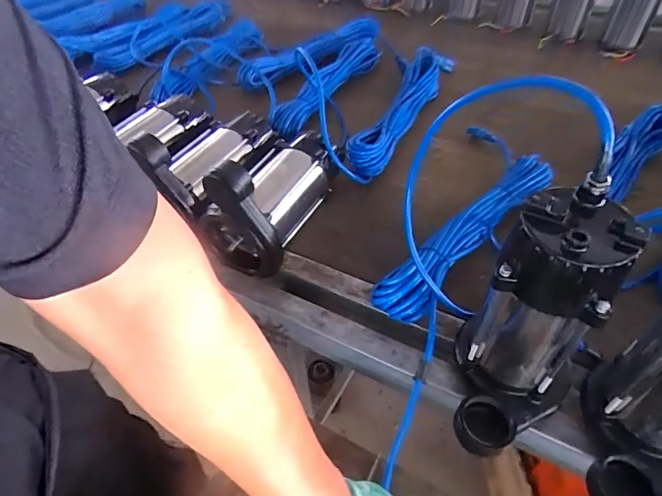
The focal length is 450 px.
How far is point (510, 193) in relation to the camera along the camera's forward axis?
60.9 cm

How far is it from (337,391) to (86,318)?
0.922m

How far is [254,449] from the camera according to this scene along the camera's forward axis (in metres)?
0.280

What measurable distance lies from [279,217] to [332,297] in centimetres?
12.8

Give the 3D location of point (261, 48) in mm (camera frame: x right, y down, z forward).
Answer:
(-153, -439, 977)

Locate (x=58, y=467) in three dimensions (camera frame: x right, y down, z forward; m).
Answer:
(-0.272, 0.220, 0.445)

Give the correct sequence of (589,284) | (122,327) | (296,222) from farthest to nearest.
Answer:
(296,222) → (589,284) → (122,327)

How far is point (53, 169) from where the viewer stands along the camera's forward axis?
0.192 m

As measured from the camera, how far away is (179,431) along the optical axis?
0.914 feet

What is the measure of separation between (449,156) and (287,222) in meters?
0.320

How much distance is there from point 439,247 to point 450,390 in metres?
0.179

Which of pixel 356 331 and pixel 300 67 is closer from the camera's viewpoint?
pixel 356 331

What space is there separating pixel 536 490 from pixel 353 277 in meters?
0.780

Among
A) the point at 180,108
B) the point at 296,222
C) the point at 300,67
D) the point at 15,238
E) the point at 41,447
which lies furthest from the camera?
the point at 300,67

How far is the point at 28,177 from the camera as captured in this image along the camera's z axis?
18.4 cm

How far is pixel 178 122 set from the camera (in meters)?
0.731

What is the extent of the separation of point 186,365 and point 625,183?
0.715 metres

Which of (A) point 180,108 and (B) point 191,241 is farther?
(A) point 180,108

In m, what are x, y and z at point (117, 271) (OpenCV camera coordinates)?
(-0.106, 0.012, 0.220)

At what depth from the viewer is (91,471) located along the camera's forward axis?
1.589 feet

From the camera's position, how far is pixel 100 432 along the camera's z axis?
0.511m

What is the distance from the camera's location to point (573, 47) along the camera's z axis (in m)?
1.016

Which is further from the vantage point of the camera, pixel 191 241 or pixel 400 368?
pixel 400 368
